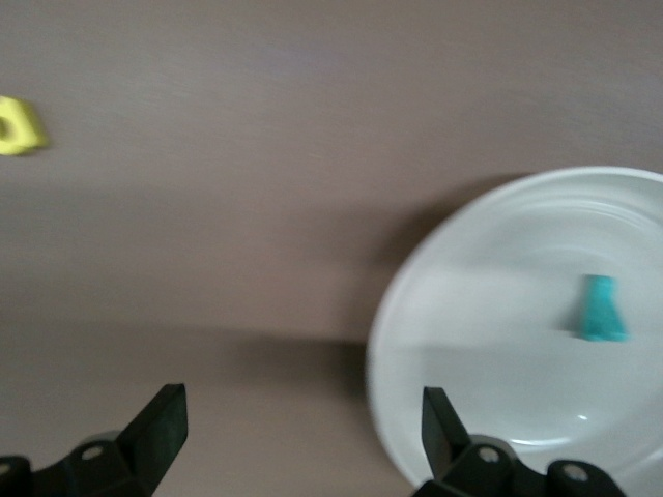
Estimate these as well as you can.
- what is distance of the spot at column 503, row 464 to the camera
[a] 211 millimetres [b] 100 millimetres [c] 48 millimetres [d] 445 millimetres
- b
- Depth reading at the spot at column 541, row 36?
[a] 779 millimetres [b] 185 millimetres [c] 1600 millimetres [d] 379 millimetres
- b
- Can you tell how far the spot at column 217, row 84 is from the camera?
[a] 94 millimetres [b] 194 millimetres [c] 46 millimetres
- b
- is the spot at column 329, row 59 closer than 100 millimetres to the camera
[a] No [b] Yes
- a
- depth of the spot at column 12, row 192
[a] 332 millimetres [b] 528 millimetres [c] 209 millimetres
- c
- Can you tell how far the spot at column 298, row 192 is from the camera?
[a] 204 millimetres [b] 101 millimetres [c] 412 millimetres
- a
